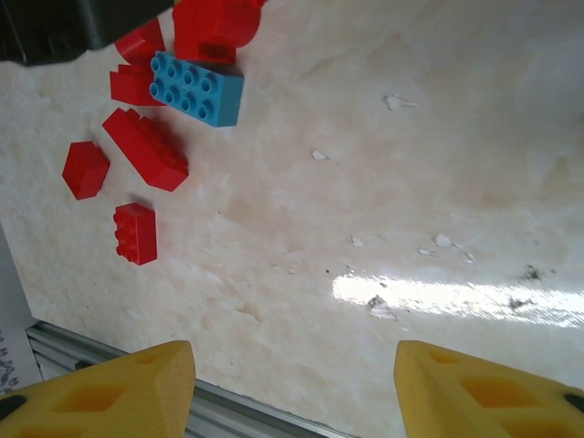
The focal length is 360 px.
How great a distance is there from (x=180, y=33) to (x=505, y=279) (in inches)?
8.45

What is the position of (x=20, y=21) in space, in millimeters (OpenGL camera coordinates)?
(-85, 63, -111)

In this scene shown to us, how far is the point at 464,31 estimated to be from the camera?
151mm

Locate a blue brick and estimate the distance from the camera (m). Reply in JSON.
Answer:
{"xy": [196, 87], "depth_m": 0.222}

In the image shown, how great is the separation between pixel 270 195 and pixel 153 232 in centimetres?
14.2

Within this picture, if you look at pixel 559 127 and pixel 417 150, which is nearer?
pixel 559 127

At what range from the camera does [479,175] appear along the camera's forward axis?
0.532ft

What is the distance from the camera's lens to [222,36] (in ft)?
0.64

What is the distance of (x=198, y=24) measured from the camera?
0.19 meters

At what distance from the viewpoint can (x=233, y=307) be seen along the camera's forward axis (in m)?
0.29

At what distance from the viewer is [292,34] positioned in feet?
0.64

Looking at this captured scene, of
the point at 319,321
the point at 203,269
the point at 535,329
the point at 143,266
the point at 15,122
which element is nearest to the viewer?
the point at 535,329

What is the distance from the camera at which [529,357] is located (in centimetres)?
17.0

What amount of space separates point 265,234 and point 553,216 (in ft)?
0.53

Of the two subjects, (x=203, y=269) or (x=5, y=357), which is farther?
(x=5, y=357)

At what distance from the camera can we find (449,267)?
0.594ft

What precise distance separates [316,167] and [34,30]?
0.14m

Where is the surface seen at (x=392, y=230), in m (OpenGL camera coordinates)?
(0.054, -0.004, -0.193)
